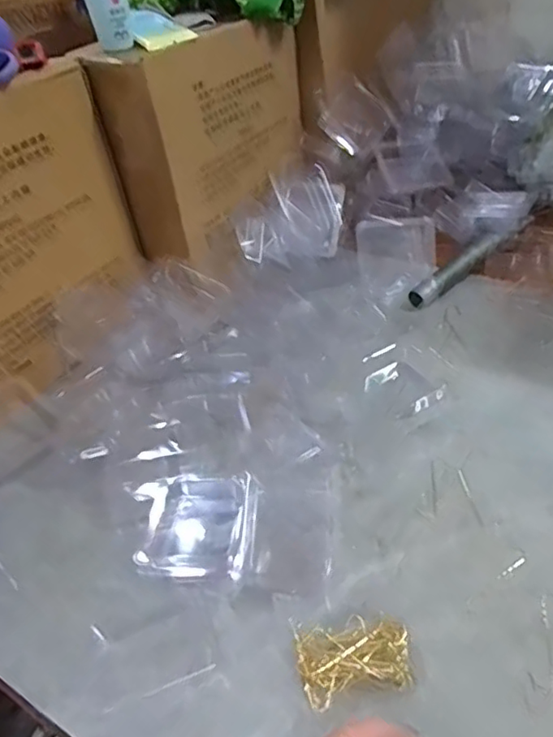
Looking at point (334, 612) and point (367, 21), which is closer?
point (334, 612)

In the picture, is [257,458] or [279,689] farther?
[257,458]

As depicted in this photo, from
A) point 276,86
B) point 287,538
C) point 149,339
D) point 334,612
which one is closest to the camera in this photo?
point 334,612

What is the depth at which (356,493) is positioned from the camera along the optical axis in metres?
0.47

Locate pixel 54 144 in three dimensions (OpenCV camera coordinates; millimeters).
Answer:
(-211, -214, 580)

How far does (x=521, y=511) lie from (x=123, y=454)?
13.20 inches

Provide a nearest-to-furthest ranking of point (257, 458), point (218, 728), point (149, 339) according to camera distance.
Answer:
point (218, 728) → point (257, 458) → point (149, 339)

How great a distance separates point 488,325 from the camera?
2.069ft

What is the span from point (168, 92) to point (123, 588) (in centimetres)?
46.7

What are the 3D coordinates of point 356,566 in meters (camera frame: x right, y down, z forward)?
(0.058, 0.141, 0.418)

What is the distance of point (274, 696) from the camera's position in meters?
0.35

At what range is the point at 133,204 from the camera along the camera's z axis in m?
0.67

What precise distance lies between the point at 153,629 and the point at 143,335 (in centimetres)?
30.9

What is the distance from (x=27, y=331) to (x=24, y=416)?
92 mm

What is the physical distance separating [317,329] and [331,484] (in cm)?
21.3

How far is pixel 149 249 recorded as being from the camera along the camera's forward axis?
0.69 metres

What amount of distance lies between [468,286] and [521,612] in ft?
1.32

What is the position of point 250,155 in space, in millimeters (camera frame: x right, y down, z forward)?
(-31, -262, 734)

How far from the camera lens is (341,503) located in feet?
1.50

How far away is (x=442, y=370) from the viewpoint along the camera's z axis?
57.6cm

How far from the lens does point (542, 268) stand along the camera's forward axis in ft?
2.28

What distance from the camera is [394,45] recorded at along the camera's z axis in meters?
0.83

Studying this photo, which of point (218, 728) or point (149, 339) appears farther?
point (149, 339)
